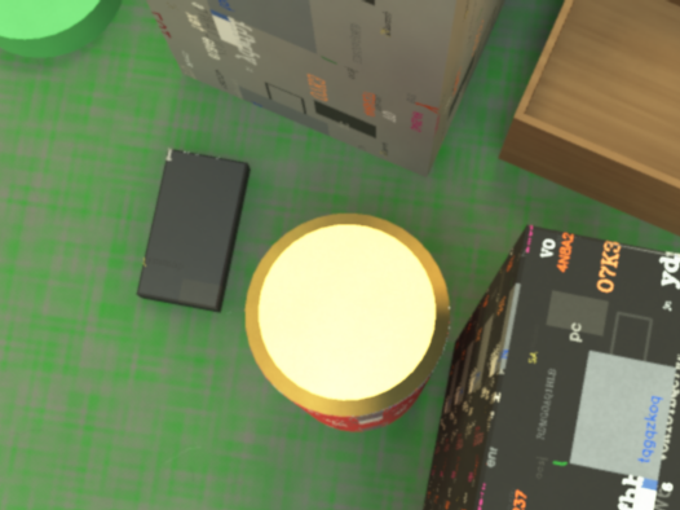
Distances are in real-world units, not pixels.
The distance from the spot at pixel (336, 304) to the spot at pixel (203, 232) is 142 mm.
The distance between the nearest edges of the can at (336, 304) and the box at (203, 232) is 28 mm.
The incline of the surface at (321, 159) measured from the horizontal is 0 deg.
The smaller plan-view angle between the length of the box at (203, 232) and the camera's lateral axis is 79 deg.
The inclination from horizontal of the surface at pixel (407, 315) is 0 deg.
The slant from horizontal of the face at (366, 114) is 90 deg.
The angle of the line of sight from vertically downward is 11 deg.
